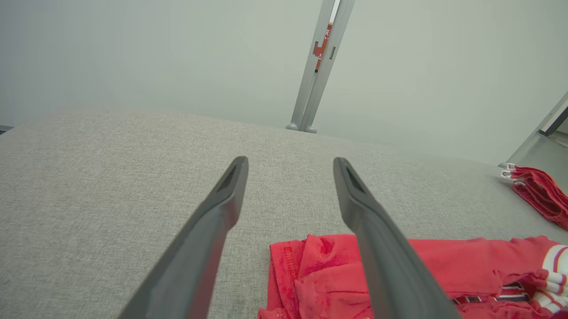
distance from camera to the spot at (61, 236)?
Around 16.8cm
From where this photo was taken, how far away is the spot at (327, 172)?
Around 31.7cm
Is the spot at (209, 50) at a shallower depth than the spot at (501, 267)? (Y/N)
N
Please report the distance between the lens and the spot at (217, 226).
Around 7.1cm
